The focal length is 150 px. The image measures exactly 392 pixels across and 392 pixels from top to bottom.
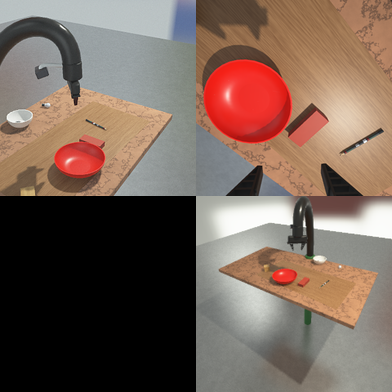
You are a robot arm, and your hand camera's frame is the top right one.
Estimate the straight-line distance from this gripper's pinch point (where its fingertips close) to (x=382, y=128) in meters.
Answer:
0.310

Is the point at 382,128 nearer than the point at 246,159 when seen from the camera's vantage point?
Yes

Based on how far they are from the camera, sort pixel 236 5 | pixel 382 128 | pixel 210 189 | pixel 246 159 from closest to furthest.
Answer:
pixel 236 5, pixel 382 128, pixel 246 159, pixel 210 189

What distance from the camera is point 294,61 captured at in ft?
1.024

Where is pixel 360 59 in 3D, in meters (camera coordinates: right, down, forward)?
(0.138, -0.081, 0.307)

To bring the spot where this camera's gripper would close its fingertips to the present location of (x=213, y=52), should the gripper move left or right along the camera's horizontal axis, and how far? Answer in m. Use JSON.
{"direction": "left", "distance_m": 0.167}

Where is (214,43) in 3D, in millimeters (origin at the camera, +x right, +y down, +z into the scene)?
(-164, -113, 305)

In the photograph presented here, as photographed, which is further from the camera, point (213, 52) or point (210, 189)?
point (210, 189)

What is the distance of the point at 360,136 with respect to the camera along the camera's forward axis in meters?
0.362

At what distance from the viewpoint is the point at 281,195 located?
163.4cm

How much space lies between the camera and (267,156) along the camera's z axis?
1.272 ft

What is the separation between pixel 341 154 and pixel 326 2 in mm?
344

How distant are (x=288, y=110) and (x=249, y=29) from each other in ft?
0.593

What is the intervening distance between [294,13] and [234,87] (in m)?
0.197

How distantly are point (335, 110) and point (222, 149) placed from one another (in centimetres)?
147.3

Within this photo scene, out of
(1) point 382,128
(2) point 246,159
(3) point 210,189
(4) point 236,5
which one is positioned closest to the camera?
(4) point 236,5

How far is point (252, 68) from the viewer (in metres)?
0.301

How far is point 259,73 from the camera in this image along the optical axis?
31.1cm

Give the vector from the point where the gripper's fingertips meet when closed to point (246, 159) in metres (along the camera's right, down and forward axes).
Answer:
(-0.124, 0.100, 0.261)

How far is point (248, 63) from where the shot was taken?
0.930ft

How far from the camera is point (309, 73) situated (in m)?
0.319

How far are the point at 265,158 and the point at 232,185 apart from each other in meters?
1.571

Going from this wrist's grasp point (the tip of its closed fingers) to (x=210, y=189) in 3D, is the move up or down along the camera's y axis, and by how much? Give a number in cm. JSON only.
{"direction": "down", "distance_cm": 94.7}

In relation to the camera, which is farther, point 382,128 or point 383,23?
point 382,128

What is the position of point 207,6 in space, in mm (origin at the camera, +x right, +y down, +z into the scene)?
(-168, -177, 285)

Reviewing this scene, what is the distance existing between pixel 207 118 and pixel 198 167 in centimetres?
158.3

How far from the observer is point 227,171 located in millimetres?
1553
